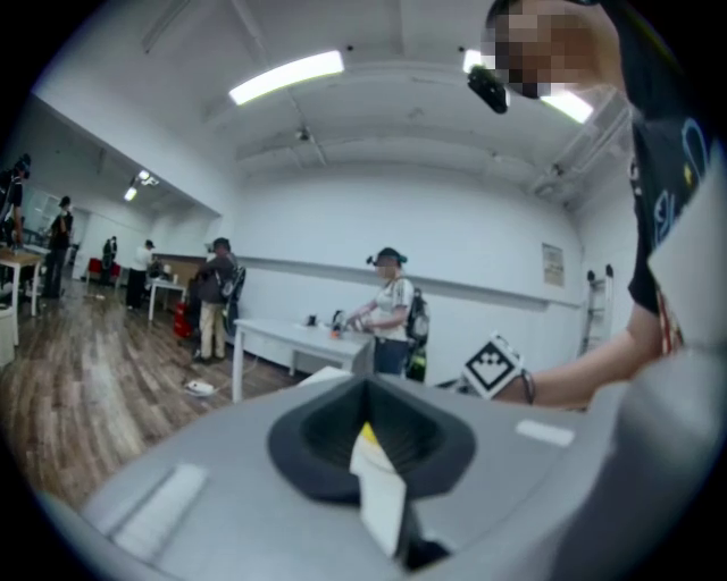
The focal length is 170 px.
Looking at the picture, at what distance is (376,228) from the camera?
2006 millimetres

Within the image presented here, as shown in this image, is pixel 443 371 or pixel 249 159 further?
pixel 249 159

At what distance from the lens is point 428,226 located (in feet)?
6.25

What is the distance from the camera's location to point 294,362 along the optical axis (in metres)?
1.98

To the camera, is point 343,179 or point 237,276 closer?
point 237,276

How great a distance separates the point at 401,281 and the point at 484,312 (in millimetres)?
1248

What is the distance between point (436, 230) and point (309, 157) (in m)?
2.16

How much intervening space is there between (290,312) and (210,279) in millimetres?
1073

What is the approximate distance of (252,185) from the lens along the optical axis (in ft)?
8.09

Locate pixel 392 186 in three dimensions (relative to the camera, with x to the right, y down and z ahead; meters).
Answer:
(0.358, -1.363, 2.037)

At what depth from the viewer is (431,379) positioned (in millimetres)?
1777

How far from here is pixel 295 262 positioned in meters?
2.17

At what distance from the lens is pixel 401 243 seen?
6.358 ft

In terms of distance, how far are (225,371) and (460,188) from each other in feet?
12.07

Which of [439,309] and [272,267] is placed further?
[272,267]

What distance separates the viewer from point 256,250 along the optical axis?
2.27 metres

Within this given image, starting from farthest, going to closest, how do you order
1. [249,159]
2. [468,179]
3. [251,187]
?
[251,187], [249,159], [468,179]

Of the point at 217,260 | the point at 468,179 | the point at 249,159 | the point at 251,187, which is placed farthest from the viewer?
the point at 251,187

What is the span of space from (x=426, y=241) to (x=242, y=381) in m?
2.60

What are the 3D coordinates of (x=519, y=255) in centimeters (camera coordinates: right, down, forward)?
(192.2, -42.6, 168.5)

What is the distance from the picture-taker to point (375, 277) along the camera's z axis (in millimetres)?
2024

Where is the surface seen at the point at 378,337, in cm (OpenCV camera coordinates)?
(10.4, 36.3, 127.1)

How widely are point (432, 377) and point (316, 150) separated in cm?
326.9
